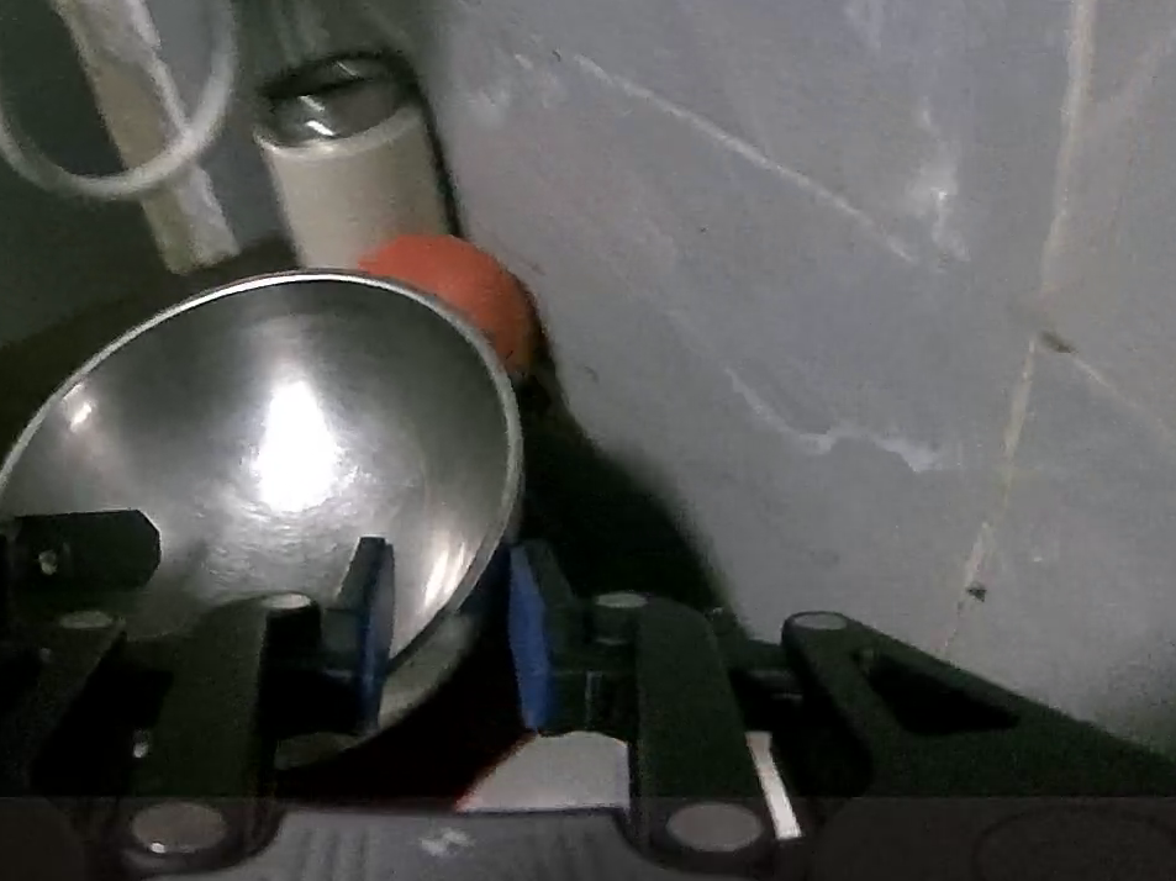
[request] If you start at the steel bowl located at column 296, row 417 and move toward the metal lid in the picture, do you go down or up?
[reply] up
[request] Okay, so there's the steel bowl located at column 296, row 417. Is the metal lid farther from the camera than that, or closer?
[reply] farther
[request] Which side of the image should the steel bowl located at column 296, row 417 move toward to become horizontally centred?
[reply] right
